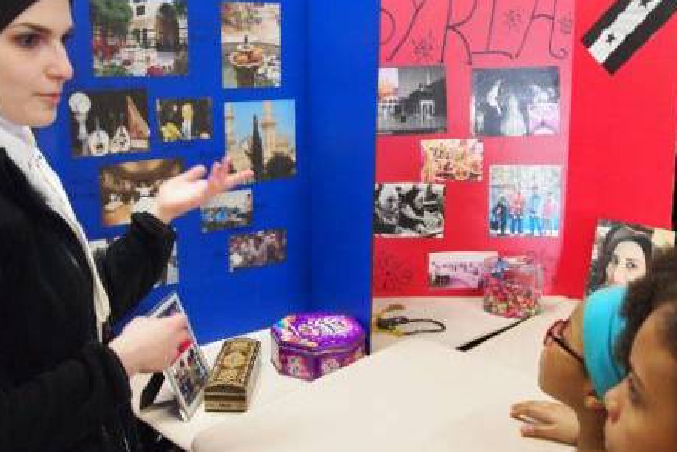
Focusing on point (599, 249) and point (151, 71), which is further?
point (599, 249)

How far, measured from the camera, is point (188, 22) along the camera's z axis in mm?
1523

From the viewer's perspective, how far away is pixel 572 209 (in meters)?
2.06

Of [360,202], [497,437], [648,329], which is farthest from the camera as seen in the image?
[360,202]

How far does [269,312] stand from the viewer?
1807mm

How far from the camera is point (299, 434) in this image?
4.18 ft

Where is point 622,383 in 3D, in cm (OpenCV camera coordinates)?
(33, 18, 80)

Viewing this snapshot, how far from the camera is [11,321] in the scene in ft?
2.66

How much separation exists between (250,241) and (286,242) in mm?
103

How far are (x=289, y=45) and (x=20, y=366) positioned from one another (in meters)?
1.08

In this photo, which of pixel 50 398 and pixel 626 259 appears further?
pixel 626 259

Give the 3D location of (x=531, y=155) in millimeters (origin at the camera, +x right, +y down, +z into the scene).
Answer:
(569, -210, 2028)

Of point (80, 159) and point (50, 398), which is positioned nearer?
point (50, 398)

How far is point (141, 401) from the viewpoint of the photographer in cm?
140

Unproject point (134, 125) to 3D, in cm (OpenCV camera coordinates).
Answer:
(-44, -22, 149)

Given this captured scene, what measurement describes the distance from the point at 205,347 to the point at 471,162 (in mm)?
920

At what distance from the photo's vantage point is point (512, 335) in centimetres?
179

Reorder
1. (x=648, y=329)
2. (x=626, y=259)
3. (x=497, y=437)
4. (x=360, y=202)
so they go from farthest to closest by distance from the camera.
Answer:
(x=626, y=259), (x=360, y=202), (x=497, y=437), (x=648, y=329)

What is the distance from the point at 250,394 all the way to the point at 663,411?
0.90 meters

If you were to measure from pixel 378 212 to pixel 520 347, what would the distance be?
1.84ft

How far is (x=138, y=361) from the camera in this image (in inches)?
35.9

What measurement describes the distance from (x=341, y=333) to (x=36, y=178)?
868 mm

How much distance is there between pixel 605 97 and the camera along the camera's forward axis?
195cm
